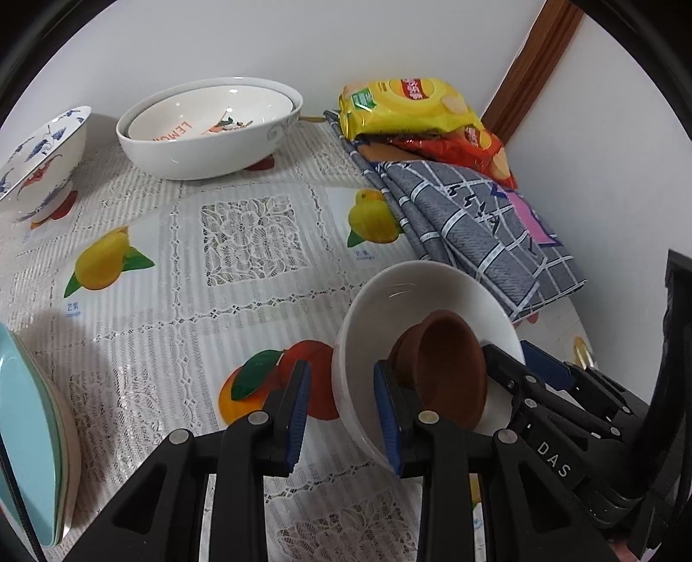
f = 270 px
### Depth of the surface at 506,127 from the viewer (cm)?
39.7 cm

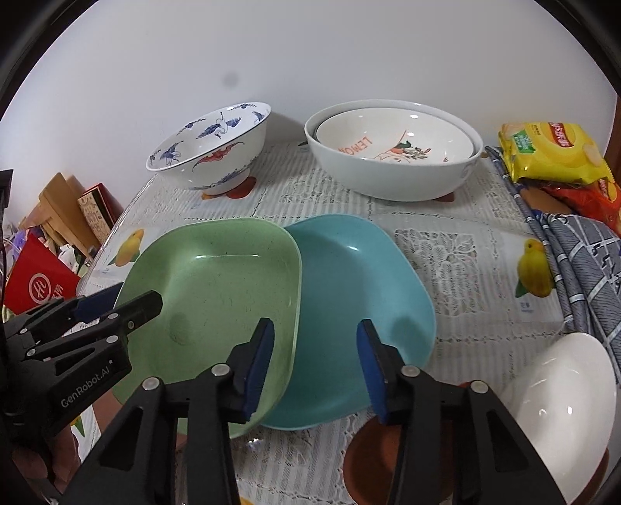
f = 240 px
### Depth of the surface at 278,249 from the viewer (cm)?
15.9 cm

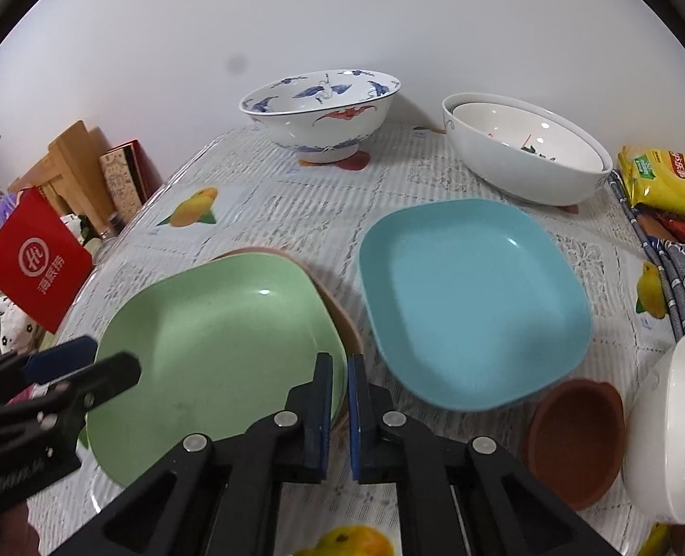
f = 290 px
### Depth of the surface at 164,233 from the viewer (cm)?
26.6 cm

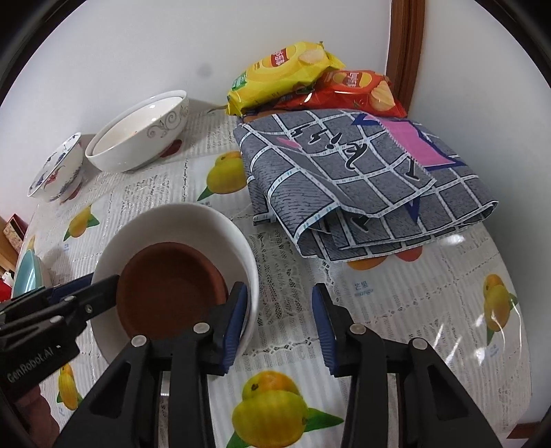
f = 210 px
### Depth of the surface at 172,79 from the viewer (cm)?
28.8 cm

